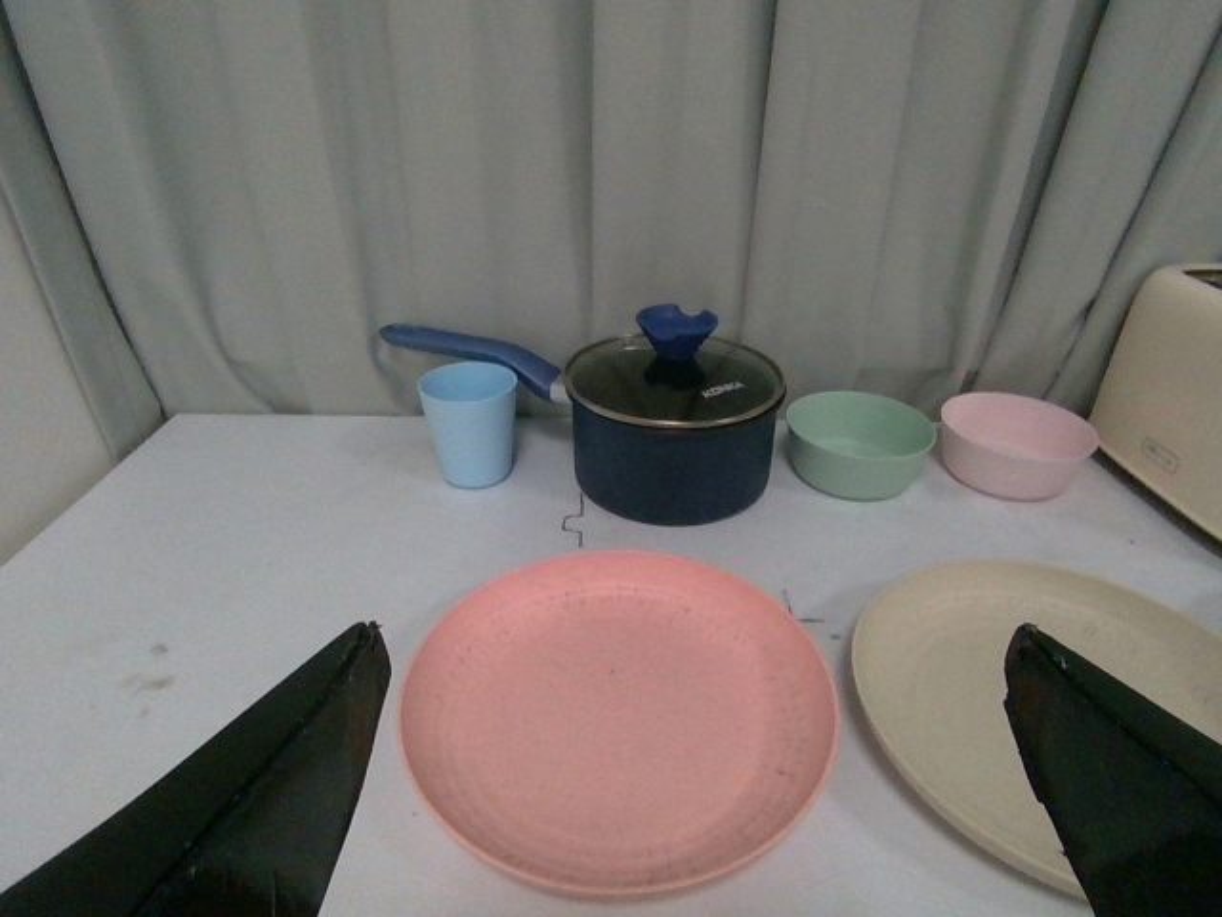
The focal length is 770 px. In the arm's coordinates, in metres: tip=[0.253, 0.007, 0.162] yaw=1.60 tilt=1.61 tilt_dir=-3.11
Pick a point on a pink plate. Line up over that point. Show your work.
Pink plate: at (621, 715)
Spot straight below the gripper: below the picture
Offset right in the picture ≈ 0.003 m
Offset up in the picture ≈ 0.227 m
Picture right, in the arm's axes = (cos(yaw), sin(yaw)) = (cos(1.60), sin(1.60)) = (-0.029, 1.000)
Picture up, in the arm's axes = (-sin(yaw), cos(yaw)) = (-1.000, -0.029)
Move = offset right * picture right + offset up * picture up = 0.003 * (-0.029, 1.000) + 0.227 * (-1.000, -0.029) = (-0.227, -0.004) m
Goal = tip + move = (0.253, 0.007) + (-0.227, -0.004) = (0.026, 0.003) m
Distance to move = sqrt((-0.227)^2 + (-0.004)^2) = 0.227 m
Lined up already (within 0.02 m)? 0.227 >= 0.02, so no
